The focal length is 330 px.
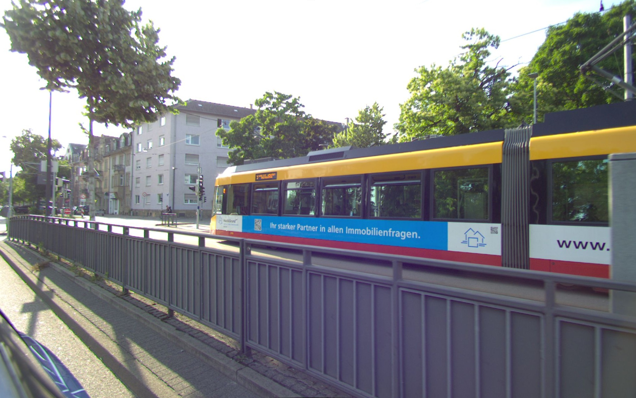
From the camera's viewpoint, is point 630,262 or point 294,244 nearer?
point 630,262

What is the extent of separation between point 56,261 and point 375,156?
806cm

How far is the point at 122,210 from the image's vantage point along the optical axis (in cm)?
5990

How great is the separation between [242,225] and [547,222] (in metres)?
9.94

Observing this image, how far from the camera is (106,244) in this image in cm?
509

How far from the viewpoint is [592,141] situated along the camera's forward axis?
603cm

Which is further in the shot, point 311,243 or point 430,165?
point 311,243

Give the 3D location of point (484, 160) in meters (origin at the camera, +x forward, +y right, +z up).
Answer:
(7.25, 3.75, 0.80)

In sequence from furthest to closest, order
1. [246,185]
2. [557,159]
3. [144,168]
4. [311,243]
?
[144,168]
[246,185]
[311,243]
[557,159]

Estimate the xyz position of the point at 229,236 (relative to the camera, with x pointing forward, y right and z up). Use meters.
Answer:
(13.65, -3.46, -1.57)

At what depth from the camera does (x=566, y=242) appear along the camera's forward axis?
6.17 meters

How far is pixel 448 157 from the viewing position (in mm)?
7787

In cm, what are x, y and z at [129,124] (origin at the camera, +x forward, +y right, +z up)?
(826, -460, 177)

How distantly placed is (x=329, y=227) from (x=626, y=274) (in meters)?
6.56

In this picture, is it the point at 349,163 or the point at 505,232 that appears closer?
the point at 505,232

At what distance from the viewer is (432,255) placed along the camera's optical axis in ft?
25.8

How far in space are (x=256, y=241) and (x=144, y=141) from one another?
50145mm

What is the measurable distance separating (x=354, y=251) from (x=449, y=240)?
2.68 metres

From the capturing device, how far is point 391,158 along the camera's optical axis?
881 cm

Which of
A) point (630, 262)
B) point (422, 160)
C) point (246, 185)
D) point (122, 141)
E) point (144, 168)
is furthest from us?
point (122, 141)

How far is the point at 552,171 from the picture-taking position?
21.1 ft

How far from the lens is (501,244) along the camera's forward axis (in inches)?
272

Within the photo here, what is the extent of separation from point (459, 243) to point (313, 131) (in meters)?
30.1
